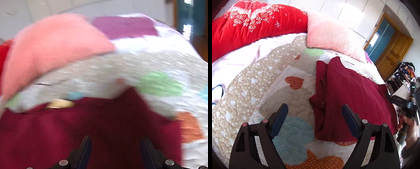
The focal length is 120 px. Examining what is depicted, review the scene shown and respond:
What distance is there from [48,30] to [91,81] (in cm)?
22.4

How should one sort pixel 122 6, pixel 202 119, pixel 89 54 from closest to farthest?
pixel 202 119, pixel 89 54, pixel 122 6

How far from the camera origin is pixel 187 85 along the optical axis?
20.5 centimetres

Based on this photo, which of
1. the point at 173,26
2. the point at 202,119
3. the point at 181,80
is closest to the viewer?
the point at 202,119

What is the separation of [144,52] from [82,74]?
197 millimetres

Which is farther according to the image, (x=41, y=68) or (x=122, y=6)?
(x=122, y=6)

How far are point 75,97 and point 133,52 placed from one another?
22.3 cm

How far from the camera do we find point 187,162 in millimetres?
103

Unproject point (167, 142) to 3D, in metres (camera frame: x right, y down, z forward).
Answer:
(0.081, 0.072, 0.128)

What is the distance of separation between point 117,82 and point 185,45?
1.155 feet

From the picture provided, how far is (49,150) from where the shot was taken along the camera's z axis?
0.510 feet

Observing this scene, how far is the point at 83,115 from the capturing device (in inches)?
7.44

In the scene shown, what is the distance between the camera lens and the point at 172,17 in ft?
5.82

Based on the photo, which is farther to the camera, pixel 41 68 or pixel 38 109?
pixel 41 68

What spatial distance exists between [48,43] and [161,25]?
591 millimetres

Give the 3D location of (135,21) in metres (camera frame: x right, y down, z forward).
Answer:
(0.158, -0.344, 0.576)

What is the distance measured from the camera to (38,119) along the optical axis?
0.20m

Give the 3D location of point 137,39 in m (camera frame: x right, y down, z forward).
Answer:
(0.130, -0.189, 0.457)

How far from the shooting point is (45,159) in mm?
145

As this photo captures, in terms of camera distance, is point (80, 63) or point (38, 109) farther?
point (80, 63)

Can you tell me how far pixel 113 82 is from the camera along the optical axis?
0.26 meters

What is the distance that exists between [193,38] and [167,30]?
2121mm

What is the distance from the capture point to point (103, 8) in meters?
1.47
